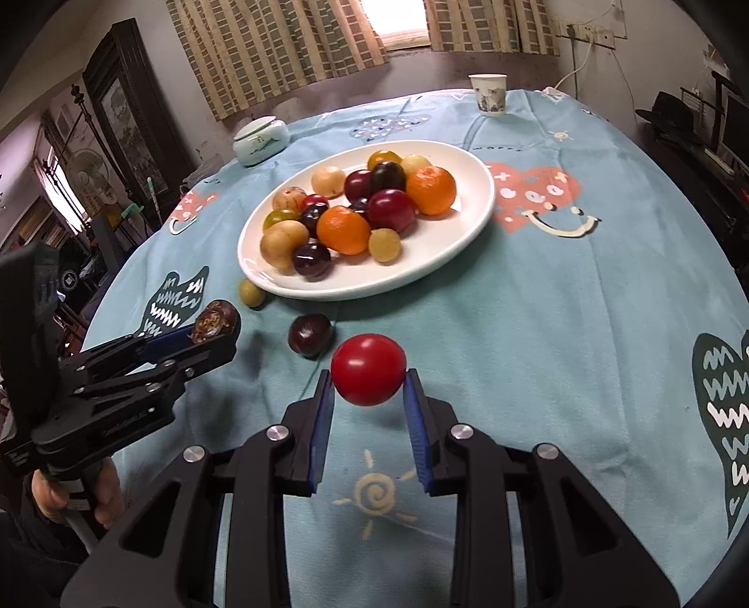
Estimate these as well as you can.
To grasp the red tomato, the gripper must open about 31mm.
